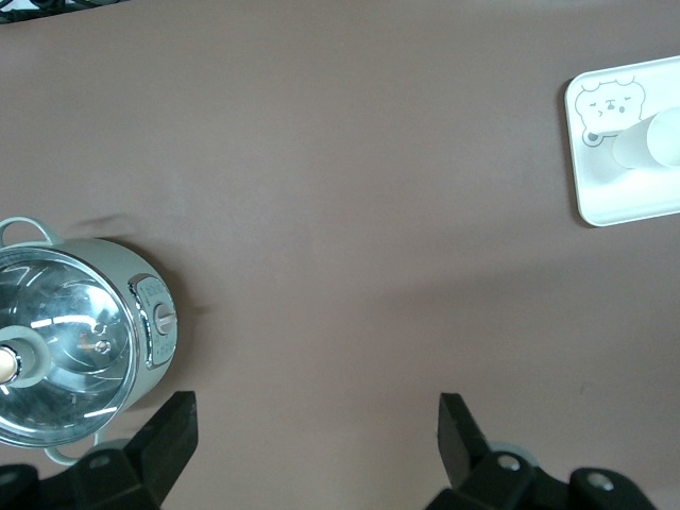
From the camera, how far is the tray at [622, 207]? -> 60.6cm
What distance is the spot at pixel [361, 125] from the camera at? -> 59.4cm
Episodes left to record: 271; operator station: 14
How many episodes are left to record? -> There are 271 episodes left to record.
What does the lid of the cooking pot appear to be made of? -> Mostly clear glass
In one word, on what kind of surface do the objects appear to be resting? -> Table
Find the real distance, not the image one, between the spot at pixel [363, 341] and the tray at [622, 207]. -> 43.3cm
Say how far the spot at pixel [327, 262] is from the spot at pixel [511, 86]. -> 36.9cm
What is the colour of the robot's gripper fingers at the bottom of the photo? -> The gripper fingers are black.
